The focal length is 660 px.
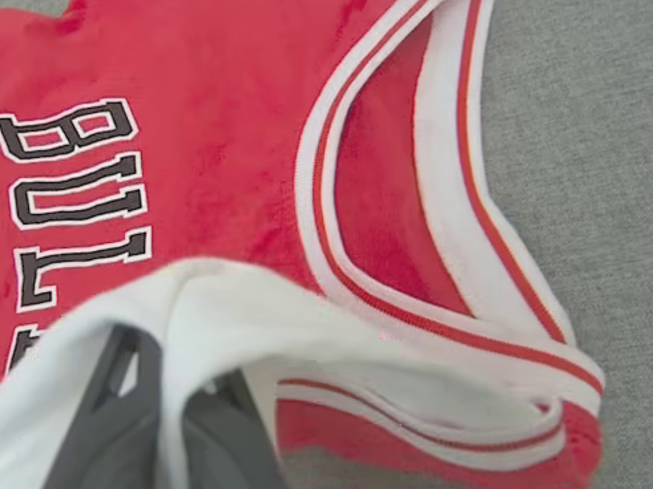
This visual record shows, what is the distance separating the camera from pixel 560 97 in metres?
0.237

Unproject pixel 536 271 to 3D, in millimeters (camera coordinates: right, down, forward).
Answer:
(61, 9, 209)

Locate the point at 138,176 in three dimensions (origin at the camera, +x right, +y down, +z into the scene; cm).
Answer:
(-7.2, -2.7, 24.5)

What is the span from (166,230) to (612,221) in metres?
0.143

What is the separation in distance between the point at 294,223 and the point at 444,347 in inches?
2.50

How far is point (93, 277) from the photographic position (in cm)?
23.0

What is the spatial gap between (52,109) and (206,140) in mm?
79

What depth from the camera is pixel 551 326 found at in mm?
201

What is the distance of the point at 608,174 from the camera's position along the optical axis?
0.731 feet

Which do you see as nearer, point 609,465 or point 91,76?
point 609,465

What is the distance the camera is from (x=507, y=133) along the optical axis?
234mm

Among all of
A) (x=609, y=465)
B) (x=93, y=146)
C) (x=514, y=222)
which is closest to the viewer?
(x=609, y=465)

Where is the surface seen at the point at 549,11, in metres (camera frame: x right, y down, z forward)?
(0.076, -0.082, 0.254)

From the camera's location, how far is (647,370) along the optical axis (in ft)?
0.650

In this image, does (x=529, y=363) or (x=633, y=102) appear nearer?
(x=529, y=363)

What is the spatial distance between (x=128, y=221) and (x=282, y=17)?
103 mm

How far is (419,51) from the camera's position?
25.0 centimetres

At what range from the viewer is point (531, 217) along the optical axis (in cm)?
22.1

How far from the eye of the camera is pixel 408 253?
216 mm

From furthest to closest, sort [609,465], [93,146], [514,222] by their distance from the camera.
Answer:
[93,146]
[514,222]
[609,465]

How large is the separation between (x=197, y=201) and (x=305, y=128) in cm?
4.7

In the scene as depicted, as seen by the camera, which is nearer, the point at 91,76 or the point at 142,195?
the point at 142,195

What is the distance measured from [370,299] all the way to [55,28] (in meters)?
0.201
